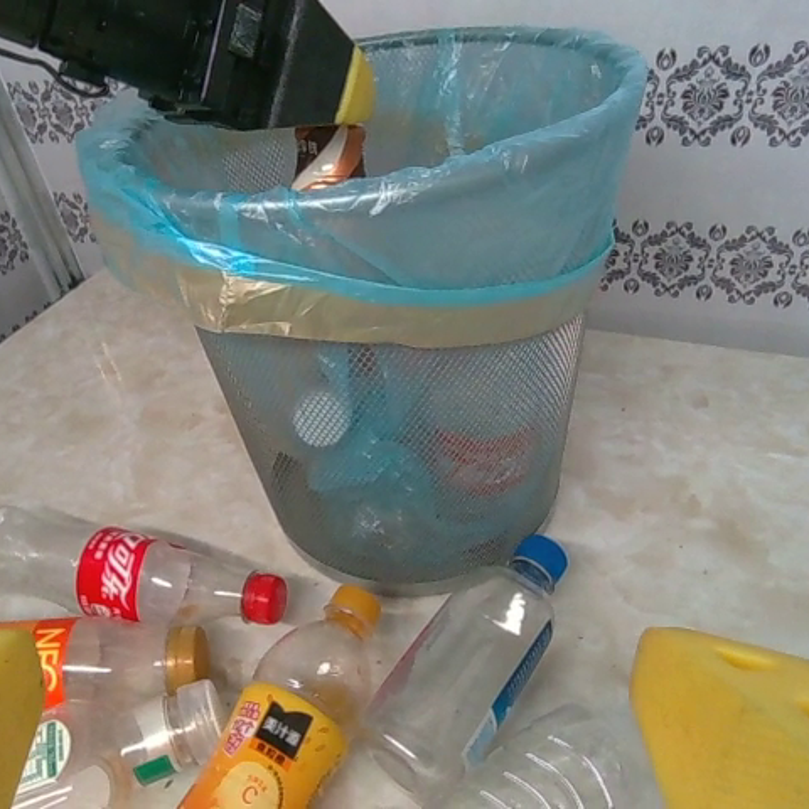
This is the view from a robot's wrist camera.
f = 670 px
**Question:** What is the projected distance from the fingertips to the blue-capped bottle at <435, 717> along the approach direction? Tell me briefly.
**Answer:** Roughly 16.5 centimetres ahead of the tips.

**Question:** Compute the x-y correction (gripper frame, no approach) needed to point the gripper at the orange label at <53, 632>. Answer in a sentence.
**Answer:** To line the gripper up with the orange label at <53, 632> in its own frame, it should move 16.1 centimetres left and 20.9 centimetres down.

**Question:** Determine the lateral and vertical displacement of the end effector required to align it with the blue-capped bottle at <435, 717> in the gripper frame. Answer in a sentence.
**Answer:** Move the gripper 5.2 centimetres right and 21.3 centimetres down.

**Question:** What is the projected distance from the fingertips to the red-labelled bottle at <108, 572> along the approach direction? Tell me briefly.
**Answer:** Roughly 25.8 centimetres ahead of the tips.

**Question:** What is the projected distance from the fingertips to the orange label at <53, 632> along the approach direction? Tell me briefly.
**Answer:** Roughly 22.0 centimetres ahead of the tips.

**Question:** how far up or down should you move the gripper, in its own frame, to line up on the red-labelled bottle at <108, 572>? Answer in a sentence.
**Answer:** It's 19.5 centimetres down in the gripper's frame.

